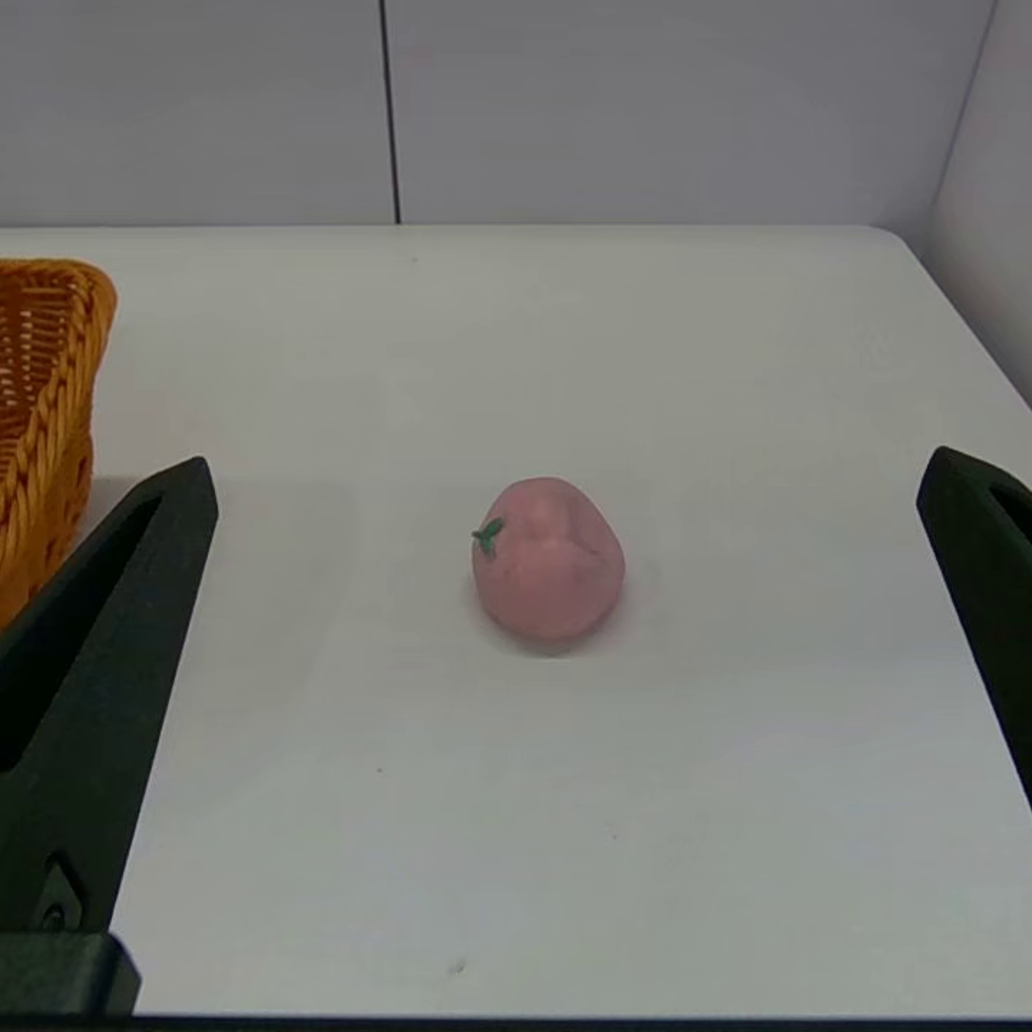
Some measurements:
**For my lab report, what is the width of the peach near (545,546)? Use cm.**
7.6 centimeters

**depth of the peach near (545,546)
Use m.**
0.441 meters

